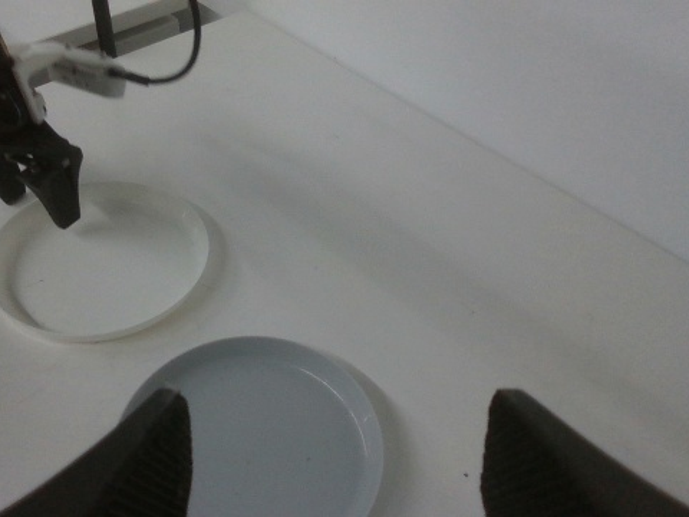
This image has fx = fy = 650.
* **far object the spot at column 514, row 125 vs the spot at column 42, row 476:** spot at column 514, row 125
* **the spot at column 13, row 305 z distance from camera (cm):** 53.9
* **3D distance between the spot at column 205, row 425 and the spot at column 613, row 401 (cm):** 32.2
* **Distance (the spot at column 13, row 305, the spot at column 42, row 476) (cm):** 16.1
* **the spot at column 613, row 401 z-depth (cm):** 53.4
